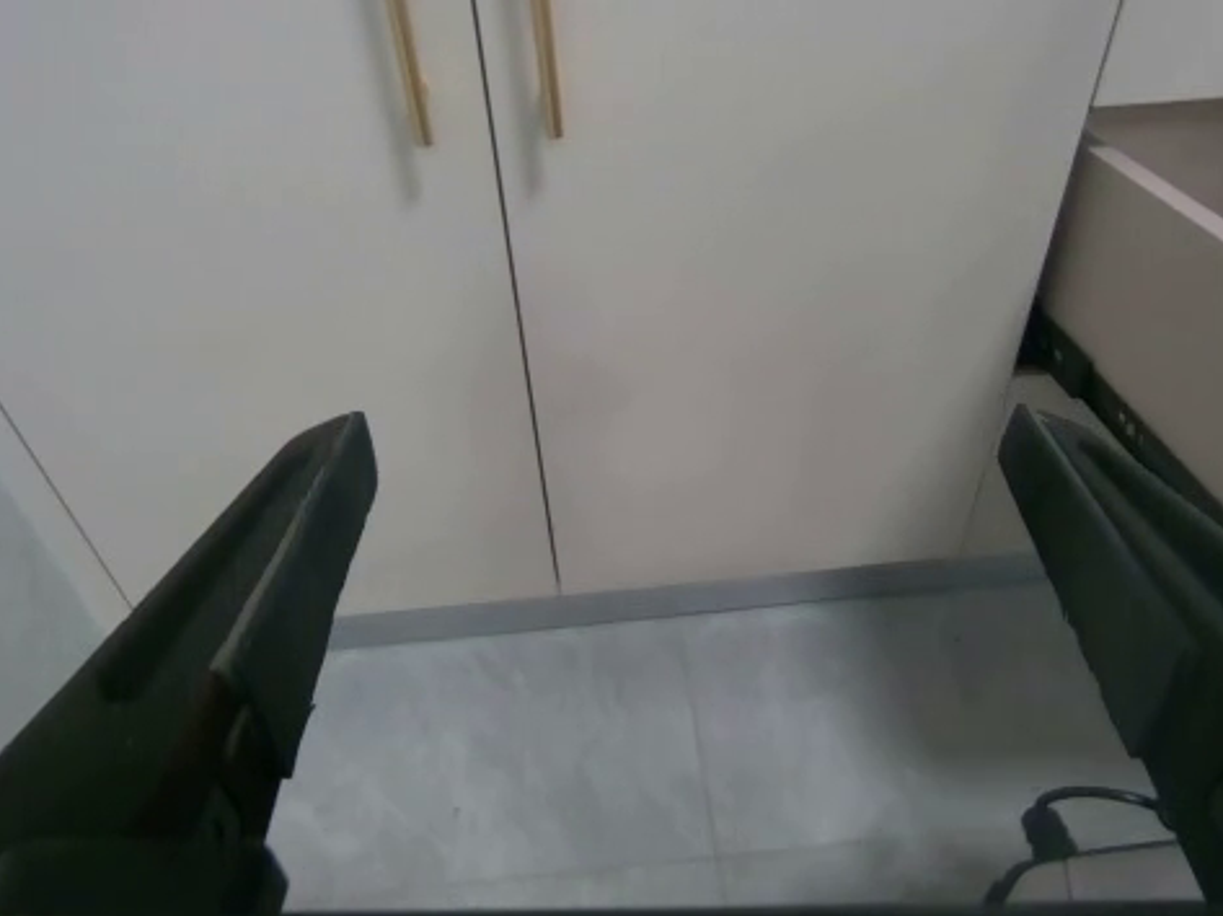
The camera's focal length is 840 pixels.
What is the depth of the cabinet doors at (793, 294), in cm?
68.1
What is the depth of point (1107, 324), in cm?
62.7
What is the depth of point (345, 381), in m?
0.666
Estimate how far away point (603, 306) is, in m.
0.651
